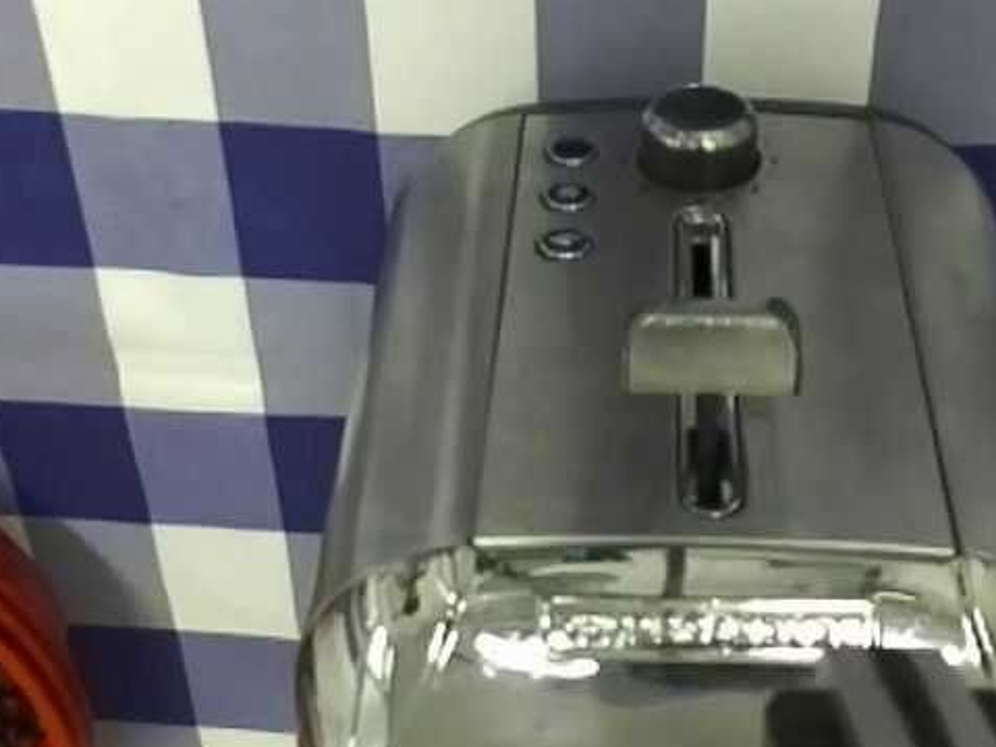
Jaw opening for the round knob? Measure in centimeters. The breadth of the round knob is about 2.4cm.
Depth estimate for the round knob, please. Measure in centimeters. The estimated depth of the round knob from the camera is 32.0cm.
